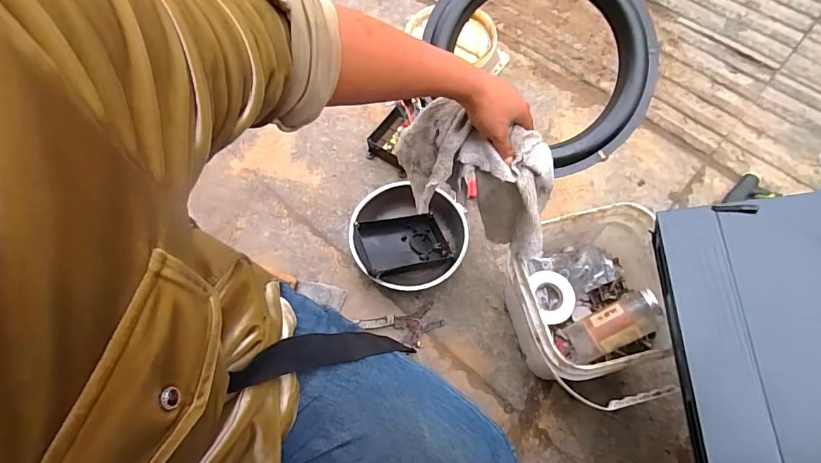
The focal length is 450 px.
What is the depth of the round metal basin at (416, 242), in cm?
77.9
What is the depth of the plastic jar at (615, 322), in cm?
61.8
